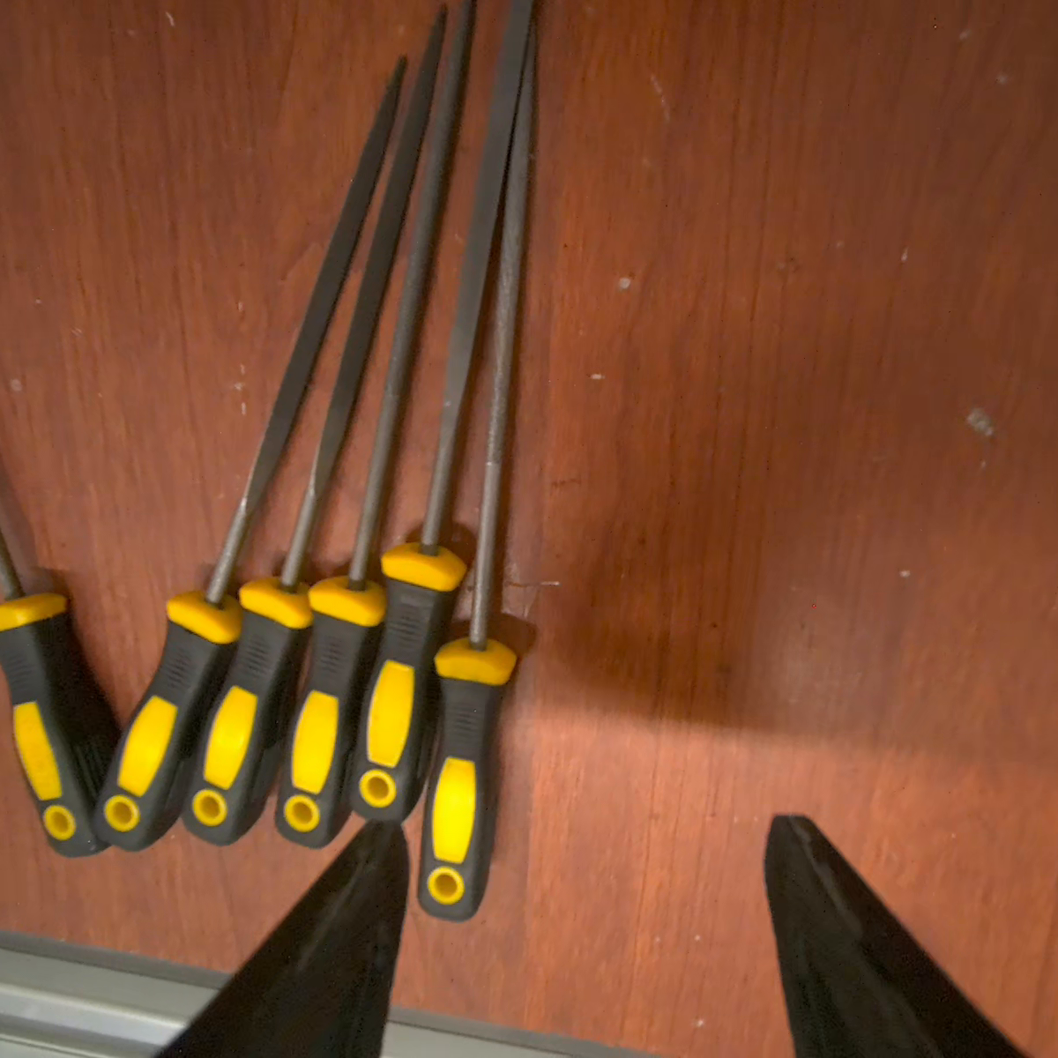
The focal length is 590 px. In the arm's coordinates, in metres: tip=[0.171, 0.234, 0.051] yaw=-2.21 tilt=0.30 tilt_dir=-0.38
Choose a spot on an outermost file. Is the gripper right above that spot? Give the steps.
Outermost file: at (457, 778)
Spot straight below the gripper: (615, 718)
Gap right in the picture ≈ -0.034 m
Gap up in the picture ≈ -0.009 m
Picture right, in the arm's axes = (cos(yaw), sin(yaw)) = (cos(-2.21), sin(-2.21)) = (-0.597, -0.803)
Picture up, in the arm's axes = (-sin(yaw), cos(yaw)) = (0.803, -0.597)
Move = gap right × picture right + gap up × picture up = -0.034 × (-0.597, -0.803) + (-0.009) × (0.803, -0.597) = (0.013, 0.033) m
New position = tip + move = (0.171, 0.234) + (0.013, 0.033) = (0.184, 0.267) m
Length of the move = √(0.013² + 0.033²) = 0.035 m
Lined up (within 0.02 m)? 0.035 ≥ 0.02, so no
